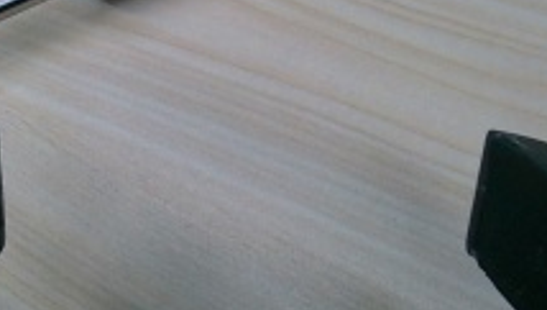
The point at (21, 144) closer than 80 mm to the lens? Nope
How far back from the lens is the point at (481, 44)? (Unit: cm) 16.4 cm or so.
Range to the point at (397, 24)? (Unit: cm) It's 16.6 cm away.
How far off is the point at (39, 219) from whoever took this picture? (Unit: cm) It's roughly 12.6 cm from the lens.
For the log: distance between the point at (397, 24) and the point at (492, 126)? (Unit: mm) That's roughly 39 mm.
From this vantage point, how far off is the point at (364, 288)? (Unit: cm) It's roughly 12.5 cm from the lens.
